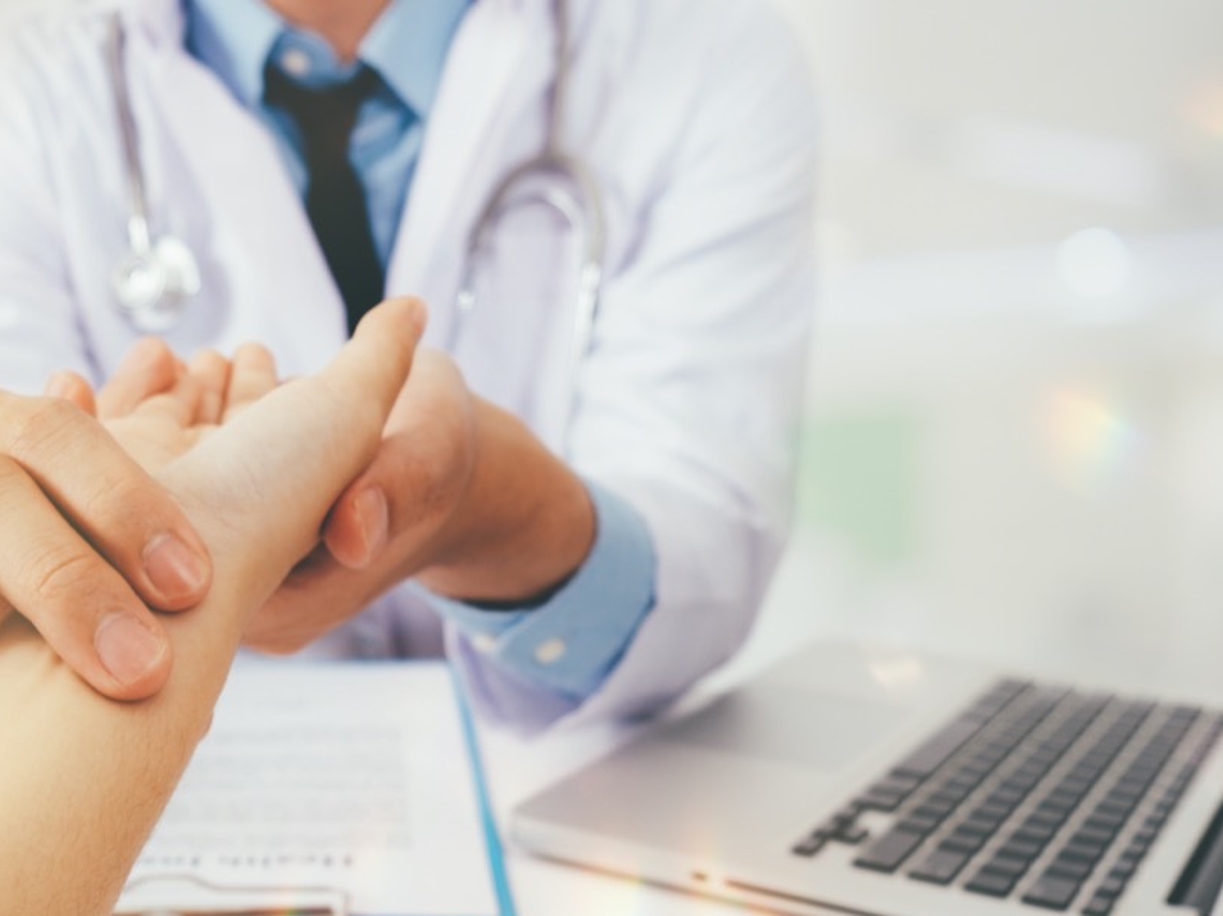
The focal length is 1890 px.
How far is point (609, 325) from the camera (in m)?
1.293
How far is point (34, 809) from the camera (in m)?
0.602
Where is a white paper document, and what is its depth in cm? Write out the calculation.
Location: (322, 802)
Endpoints: (142, 851), (472, 762)
Size in pixels = √((472 - 142)² + (851 - 762)²) = 342 px
Actual size ≈ 16.2 cm
Depth = focal length × actual size / size in pixels = 1890 × 16.2 / 342 = 89.5 cm
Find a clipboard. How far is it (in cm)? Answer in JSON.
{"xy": [307, 906], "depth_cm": 81.5}
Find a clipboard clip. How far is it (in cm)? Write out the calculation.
Location: (223, 909)
Endpoints: (115, 907), (347, 909)
Size in pixels = √((347 - 115)² + (909 - 907)²) = 232 px
Actual size ≈ 9.9 cm
Depth = focal length × actual size / size in pixels = 1890 × 9.9 / 232 = 80.7 cm
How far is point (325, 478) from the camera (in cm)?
78.6
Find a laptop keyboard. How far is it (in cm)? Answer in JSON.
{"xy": [1031, 797], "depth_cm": 91.8}
